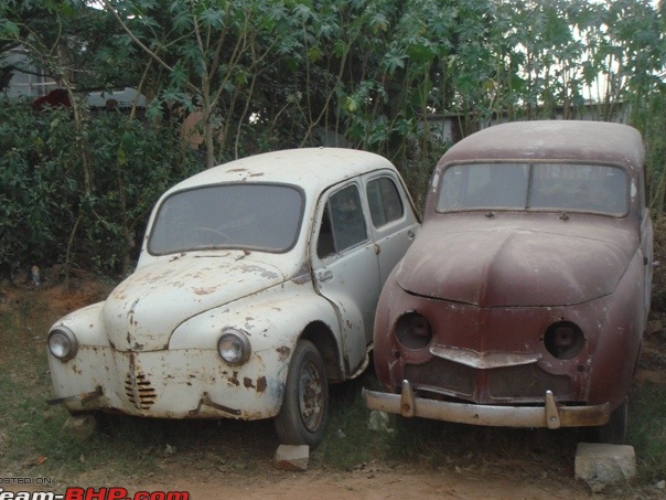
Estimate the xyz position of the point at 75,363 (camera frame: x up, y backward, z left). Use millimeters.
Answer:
(-743, -5682, 1685)

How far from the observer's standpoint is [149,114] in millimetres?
8829

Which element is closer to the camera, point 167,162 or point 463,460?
point 463,460

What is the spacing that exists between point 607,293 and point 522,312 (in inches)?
19.7

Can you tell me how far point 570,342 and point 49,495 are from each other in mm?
3213

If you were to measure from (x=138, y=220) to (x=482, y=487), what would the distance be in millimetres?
5318

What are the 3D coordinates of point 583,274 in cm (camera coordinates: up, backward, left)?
(-14, -497, -144)

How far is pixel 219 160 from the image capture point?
9.87m

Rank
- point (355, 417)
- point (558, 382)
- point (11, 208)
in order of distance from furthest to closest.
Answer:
point (11, 208), point (355, 417), point (558, 382)

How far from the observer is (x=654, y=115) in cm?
984

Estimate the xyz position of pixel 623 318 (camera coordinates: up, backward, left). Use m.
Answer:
(-0.38, -4.85, -1.63)

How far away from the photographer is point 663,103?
968 centimetres

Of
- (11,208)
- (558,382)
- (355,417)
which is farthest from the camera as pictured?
(11,208)

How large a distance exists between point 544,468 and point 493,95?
231 inches

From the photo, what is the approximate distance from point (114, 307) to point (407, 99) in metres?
5.72

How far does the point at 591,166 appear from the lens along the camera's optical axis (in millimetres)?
6122

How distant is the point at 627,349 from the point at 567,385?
0.40 meters

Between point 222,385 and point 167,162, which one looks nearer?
point 222,385

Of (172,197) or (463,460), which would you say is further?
(172,197)

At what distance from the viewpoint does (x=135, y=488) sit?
17.5ft

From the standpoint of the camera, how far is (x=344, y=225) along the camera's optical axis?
21.7 ft

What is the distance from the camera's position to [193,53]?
29.5 feet

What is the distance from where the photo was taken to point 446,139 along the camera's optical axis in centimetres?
1131
